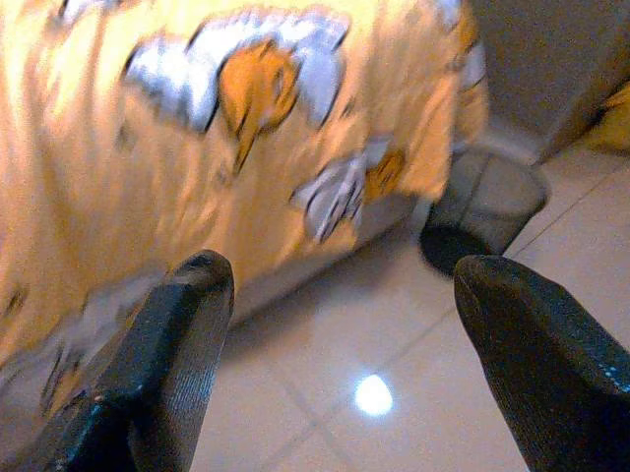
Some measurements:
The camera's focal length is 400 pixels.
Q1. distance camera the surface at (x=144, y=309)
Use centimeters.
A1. It's roughly 7.1cm from the lens.

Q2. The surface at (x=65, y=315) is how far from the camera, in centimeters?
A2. About 47.2cm.

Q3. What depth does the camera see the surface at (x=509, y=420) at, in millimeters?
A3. Close to 81mm.

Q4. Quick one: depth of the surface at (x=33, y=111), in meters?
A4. That's 0.390m.

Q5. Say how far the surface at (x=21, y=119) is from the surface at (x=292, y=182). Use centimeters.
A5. About 34.3cm apart.

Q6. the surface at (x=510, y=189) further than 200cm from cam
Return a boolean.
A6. False

